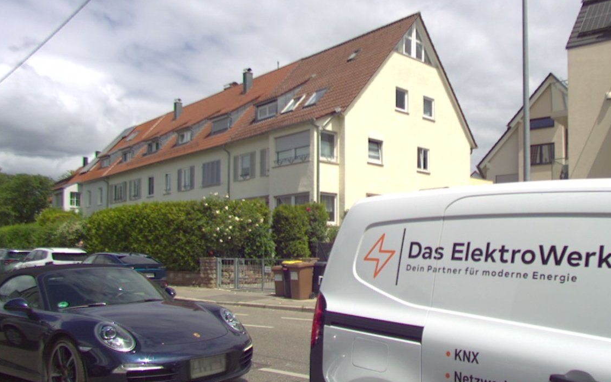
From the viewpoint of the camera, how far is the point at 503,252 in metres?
2.37

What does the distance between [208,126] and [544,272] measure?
39.3m

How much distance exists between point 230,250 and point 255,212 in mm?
1787

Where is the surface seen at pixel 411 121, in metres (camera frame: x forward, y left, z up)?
(29.47, -5.77, 3.67)

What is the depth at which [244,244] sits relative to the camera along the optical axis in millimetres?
21230

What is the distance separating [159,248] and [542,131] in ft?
85.8

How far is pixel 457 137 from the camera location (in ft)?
105

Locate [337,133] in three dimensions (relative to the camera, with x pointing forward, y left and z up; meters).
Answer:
(26.53, -1.60, 2.68)

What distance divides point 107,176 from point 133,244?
2671cm

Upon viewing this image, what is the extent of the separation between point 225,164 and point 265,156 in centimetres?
432

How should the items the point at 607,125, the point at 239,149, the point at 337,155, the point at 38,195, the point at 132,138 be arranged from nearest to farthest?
1. the point at 607,125
2. the point at 337,155
3. the point at 239,149
4. the point at 38,195
5. the point at 132,138

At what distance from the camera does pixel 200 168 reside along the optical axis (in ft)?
121

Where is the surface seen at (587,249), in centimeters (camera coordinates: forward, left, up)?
(209, -115, -23)

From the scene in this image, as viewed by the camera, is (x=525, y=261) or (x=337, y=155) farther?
(x=337, y=155)

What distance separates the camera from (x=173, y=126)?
48.3m

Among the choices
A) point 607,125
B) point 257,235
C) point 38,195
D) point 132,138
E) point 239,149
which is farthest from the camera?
point 132,138

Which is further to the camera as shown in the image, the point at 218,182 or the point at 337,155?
the point at 218,182

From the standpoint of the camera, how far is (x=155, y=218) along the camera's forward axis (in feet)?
75.5

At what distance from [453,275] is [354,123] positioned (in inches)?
964

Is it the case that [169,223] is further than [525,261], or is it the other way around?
[169,223]

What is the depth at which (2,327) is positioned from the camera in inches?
235

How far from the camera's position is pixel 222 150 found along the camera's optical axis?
3507 centimetres

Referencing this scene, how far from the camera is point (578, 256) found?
214 cm
